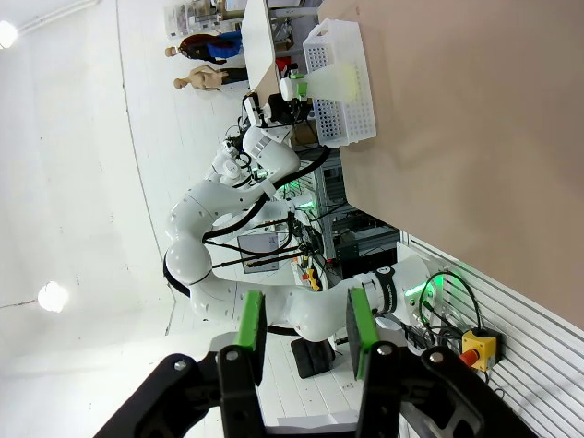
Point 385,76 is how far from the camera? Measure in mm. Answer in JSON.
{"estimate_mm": 606}
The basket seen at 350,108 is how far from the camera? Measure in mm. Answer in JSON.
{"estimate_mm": 677}
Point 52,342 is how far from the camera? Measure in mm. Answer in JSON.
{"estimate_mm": 3570}
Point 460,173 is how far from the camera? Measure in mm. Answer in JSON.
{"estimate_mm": 464}
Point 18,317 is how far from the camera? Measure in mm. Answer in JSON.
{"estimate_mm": 3987}
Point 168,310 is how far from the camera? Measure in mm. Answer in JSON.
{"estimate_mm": 4444}
